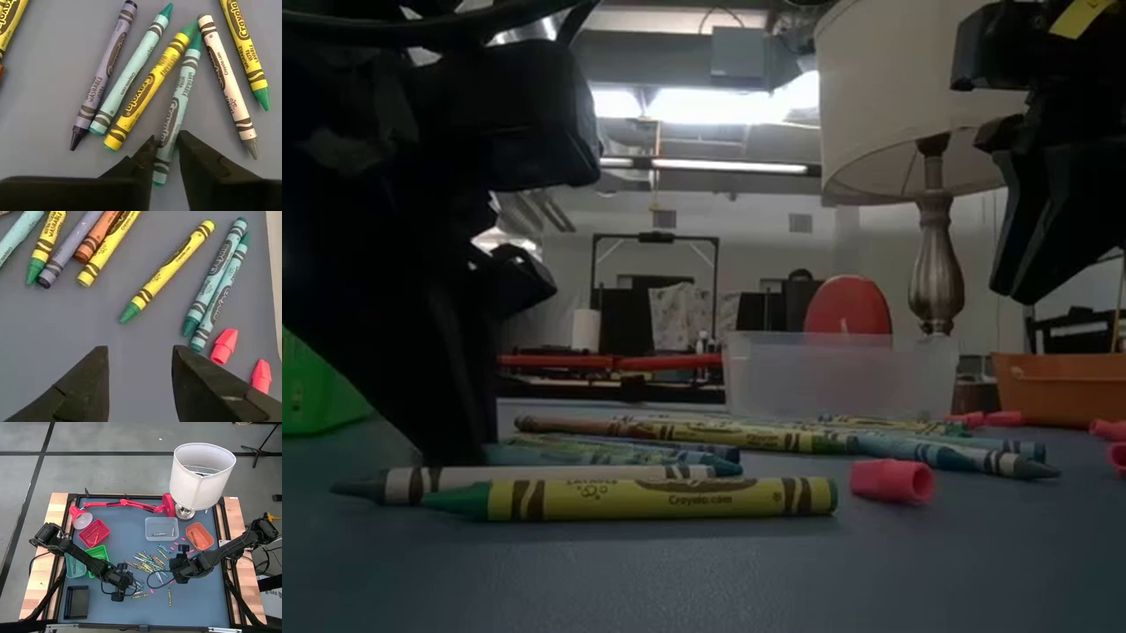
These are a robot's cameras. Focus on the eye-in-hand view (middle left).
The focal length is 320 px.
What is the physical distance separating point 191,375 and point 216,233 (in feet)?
0.513

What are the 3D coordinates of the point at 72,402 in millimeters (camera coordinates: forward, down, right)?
(67, 18, -15)

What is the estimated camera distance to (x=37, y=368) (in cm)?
17.1

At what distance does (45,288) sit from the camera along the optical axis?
0.171 meters

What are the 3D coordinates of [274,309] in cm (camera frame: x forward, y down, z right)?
(24.1, -0.5, 9.6)

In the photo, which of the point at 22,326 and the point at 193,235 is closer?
the point at 22,326

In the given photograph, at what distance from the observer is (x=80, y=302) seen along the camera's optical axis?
182 millimetres

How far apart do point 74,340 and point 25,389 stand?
0.038 metres

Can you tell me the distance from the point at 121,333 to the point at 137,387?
3.4 cm

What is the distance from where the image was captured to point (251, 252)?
23.4cm

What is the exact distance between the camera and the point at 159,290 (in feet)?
0.666

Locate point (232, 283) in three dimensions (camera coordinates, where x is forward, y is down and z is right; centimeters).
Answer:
(22.6, -2.2, 6.2)

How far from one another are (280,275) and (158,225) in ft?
0.313

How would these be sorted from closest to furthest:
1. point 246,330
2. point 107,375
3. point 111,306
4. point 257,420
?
1. point 257,420
2. point 107,375
3. point 111,306
4. point 246,330

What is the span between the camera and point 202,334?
0.681ft

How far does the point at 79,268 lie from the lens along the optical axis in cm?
18.2

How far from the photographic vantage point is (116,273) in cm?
19.1

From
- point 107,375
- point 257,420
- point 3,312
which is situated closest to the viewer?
point 257,420

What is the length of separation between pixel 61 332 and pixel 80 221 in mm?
63

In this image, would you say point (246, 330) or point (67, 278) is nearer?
point (67, 278)

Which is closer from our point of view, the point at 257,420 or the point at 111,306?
the point at 257,420

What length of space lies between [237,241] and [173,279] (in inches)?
2.07

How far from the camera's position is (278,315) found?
23.8cm
